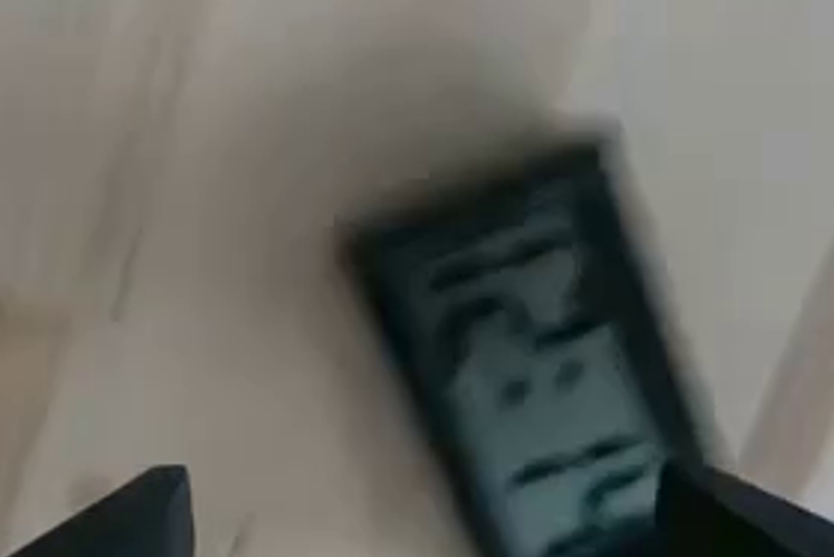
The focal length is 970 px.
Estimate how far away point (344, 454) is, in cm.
13.4
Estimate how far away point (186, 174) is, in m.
0.12
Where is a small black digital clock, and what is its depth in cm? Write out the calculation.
Position in the image: (501, 278)
Endpoints: (437, 444), (668, 348)
Apparent size = √((668 − 437)² + (444 − 348)²) = 250 px
Physical size ≈ 3.1 cm
Distance from the camera = focal length × physical size ÷ apparent size = 970 × 3.1 ÷ 250 = 12.0 cm
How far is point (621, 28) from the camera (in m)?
0.12
